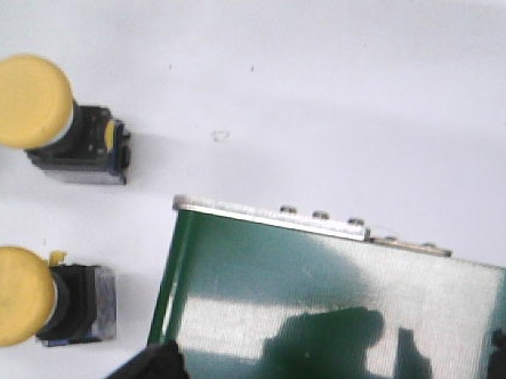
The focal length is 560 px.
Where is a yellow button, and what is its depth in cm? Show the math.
Position in the image: (25, 94)
Edges: (23, 55), (23, 147)
Span in pixels = 147 - 55 = 92 px
True span ≈ 3.7 cm
Distance = focal length * true span / span in pixels = 560 * 3.7 / 92 = 22.5 cm
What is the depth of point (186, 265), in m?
0.22
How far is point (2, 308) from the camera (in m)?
0.21
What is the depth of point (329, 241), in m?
0.22
